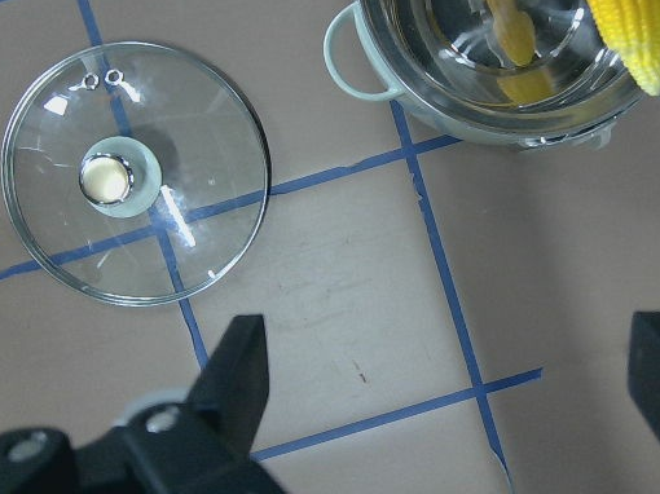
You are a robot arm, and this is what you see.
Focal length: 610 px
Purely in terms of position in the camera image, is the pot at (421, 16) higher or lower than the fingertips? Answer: higher
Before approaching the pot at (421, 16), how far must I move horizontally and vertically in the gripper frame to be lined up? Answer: left: 0.6 cm, up: 10.1 cm
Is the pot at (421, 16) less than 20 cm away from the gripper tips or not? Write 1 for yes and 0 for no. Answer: 0
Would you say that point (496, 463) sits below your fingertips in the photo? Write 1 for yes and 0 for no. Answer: 1
